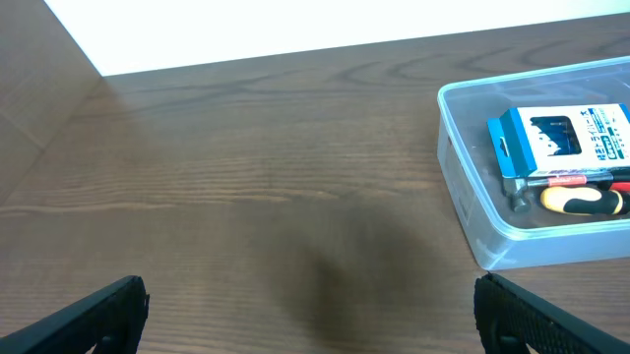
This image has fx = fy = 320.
The estimated depth of the spot at pixel (157,98) from the camera is 59.3 cm.
The scene depth at the spot at pixel (203,83) is 60.3 cm.
Of the spot at pixel (427,75) and the spot at pixel (111,293), nearest the camera position is the spot at pixel (111,293).
